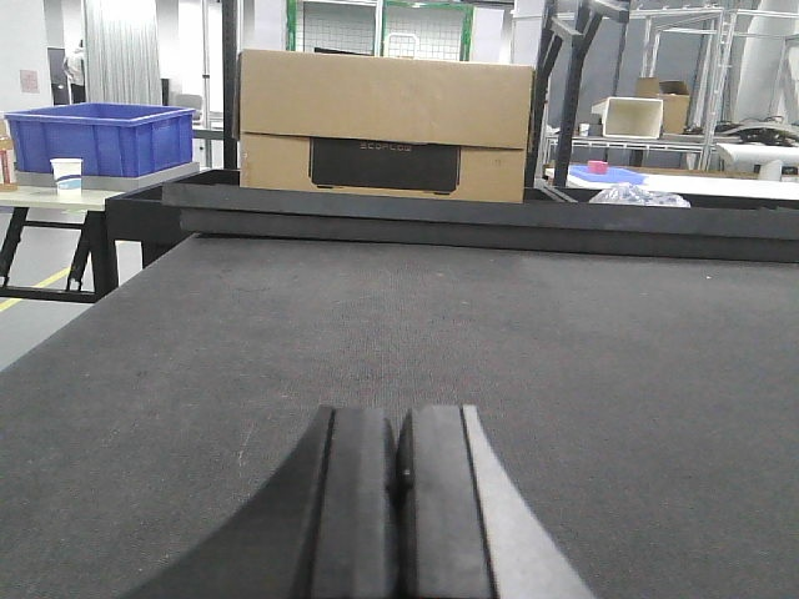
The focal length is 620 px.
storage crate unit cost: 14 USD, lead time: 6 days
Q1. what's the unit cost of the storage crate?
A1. 14 USD

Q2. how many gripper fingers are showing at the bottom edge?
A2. two fingers

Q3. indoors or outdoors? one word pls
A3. indoors

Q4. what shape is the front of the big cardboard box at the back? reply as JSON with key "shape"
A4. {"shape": "rectangle"}

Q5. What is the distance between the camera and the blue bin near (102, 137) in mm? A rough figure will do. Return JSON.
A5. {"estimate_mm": 1440}

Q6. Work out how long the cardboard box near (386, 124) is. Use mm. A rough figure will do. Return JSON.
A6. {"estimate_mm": 440}

